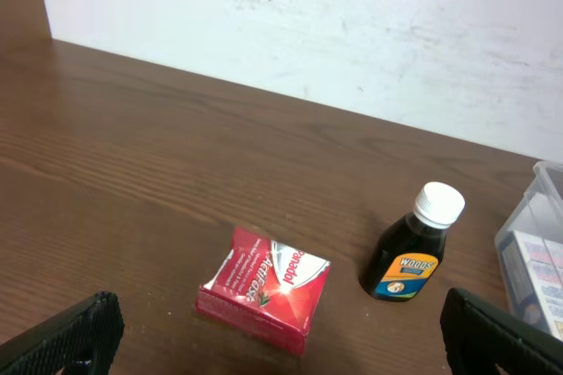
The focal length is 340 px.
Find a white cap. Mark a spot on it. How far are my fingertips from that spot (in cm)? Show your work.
Where the fingertips would meet: at (270, 307), depth ≈ 9.5 cm
White cap: at (439, 202), depth ≈ 23.4 cm
Forward = object depth - fingertip depth = 23.4 - 9.5 = 13.9 cm
Right of the fingertips ≈ 11.6 cm
Down from the fingertips ≈ -2.4 cm
Distance = √(forward² + right² + down²) = √(13.9² + 11.6² + (-2.4)²) = 18.3 cm
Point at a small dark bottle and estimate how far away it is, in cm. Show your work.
Location: (407, 258)
Edges: (390, 227), (441, 261)
Apparent span = √((441 - 390)² + (261 - 227)²) = 61 px
Physical span ≈ 4.5 cm
Depth = focal length × physical span / apparent span = 340 × 4.5 / 61 = 25.1 cm
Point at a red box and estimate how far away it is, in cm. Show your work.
Location: (261, 295)
Edges: (218, 272), (314, 308)
Apparent span = √((314 - 218)² + (308 - 272)²) = 103 px
Physical span ≈ 7.5 cm
Depth = focal length × physical span / apparent span = 340 × 7.5 / 103 = 24.8 cm
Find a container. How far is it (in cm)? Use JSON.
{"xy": [549, 238], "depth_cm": 28.1}
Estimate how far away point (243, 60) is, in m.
0.596
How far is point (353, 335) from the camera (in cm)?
26.6
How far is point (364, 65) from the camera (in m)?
0.555
